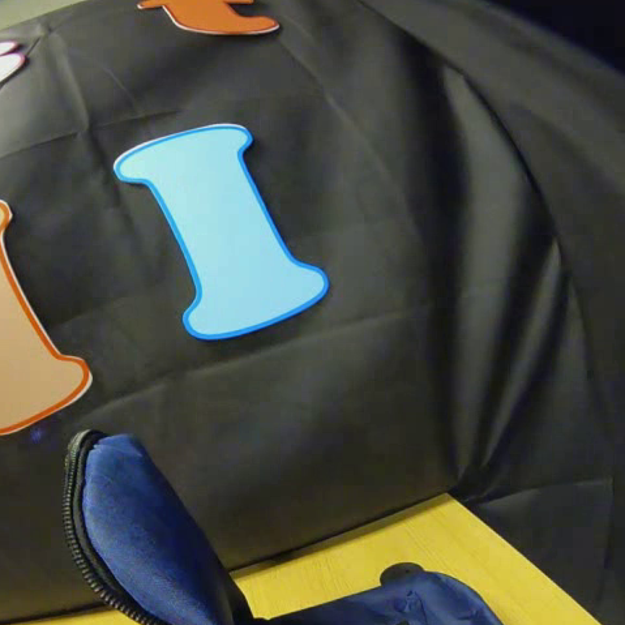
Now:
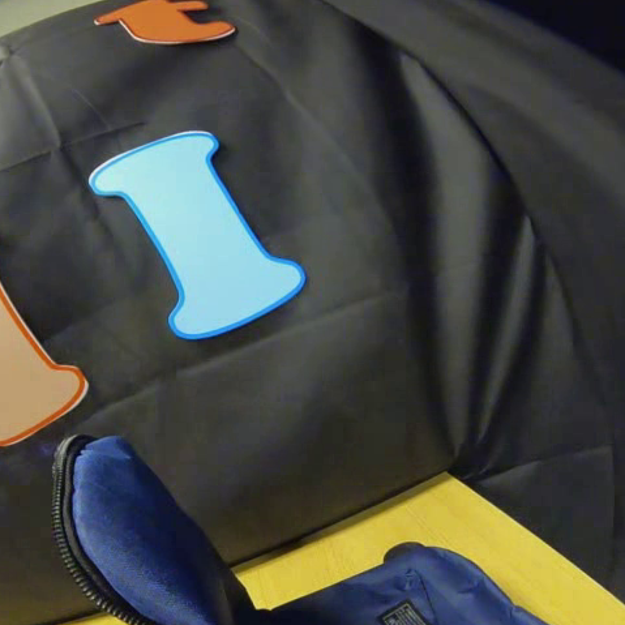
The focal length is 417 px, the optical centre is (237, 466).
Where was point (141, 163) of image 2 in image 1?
[170, 152]
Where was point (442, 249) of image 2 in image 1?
[469, 268]
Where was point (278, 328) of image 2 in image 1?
[295, 335]
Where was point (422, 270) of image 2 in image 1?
[446, 287]
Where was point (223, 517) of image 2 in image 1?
[220, 524]
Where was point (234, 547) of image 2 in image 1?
[230, 554]
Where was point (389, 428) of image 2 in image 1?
[395, 445]
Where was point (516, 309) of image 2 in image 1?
[534, 335]
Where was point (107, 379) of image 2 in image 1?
[112, 373]
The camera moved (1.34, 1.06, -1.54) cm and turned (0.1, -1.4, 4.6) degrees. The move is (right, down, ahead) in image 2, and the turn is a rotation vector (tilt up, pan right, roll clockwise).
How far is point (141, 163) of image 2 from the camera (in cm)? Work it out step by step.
Same point in image 1: (170, 152)
Lens distortion: too large to triangulate
Depth by eye: about 34.1 cm
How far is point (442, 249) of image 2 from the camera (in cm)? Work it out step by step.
Same point in image 1: (469, 268)
Lens distortion: too large to triangulate
Depth by eye: about 41.2 cm
